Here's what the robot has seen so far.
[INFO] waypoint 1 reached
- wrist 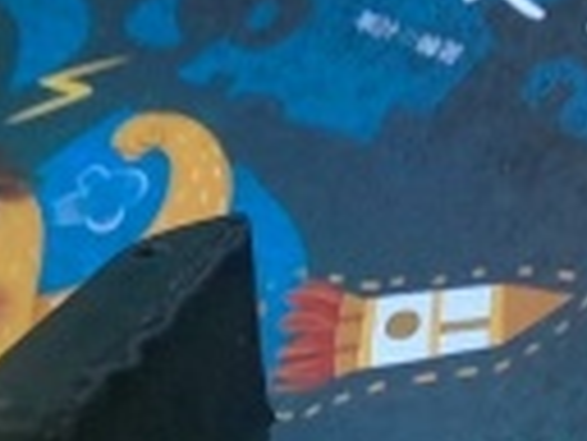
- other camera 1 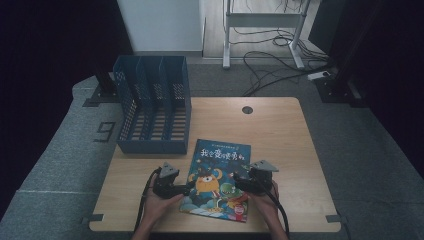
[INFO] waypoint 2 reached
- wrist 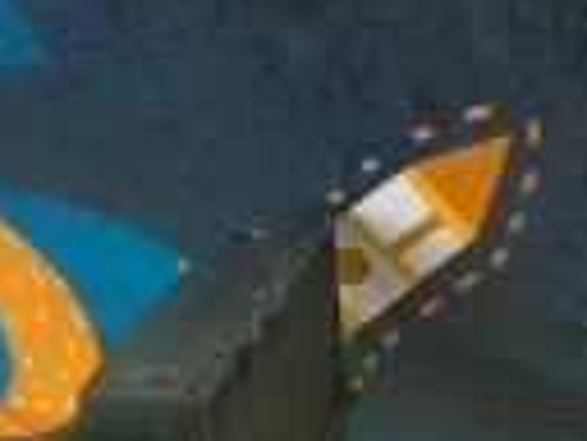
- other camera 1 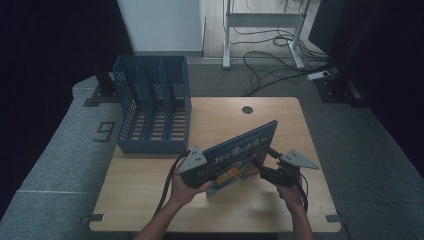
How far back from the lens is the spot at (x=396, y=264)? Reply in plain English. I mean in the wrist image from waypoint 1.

I'd say 15.1 cm.

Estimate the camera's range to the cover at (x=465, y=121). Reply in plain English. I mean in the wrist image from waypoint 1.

It's roughly 16.2 cm from the lens.

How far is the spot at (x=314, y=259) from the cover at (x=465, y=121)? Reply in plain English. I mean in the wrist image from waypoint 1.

Looks like 3.3 cm.

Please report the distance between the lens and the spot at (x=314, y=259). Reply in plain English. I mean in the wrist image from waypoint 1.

The camera is 15.6 cm from the spot at (x=314, y=259).

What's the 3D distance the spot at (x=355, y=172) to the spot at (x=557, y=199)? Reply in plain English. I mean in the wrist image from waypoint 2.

Somewhere around 2.0 cm.

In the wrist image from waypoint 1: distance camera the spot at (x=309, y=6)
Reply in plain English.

It's 19.0 cm away.

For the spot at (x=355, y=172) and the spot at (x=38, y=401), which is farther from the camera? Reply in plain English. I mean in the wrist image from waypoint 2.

That's the spot at (x=38, y=401).

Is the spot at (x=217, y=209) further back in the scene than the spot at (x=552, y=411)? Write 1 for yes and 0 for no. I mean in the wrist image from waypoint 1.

1

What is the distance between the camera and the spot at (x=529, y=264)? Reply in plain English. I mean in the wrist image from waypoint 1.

I'd say 14.3 cm.

